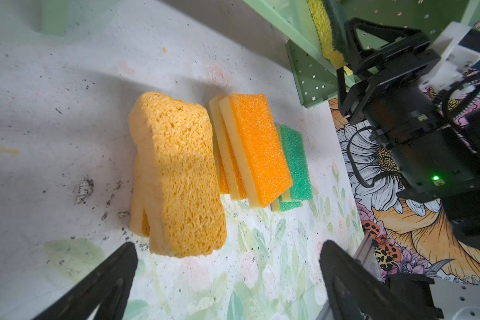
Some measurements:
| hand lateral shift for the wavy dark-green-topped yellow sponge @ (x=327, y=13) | 13.3 cm to the right |
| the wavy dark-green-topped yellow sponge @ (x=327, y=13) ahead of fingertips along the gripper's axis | 23.4 cm |
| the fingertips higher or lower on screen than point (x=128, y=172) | lower |
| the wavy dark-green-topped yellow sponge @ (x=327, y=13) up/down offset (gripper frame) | 12.2 cm up |
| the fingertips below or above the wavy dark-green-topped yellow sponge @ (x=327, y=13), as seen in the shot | below |
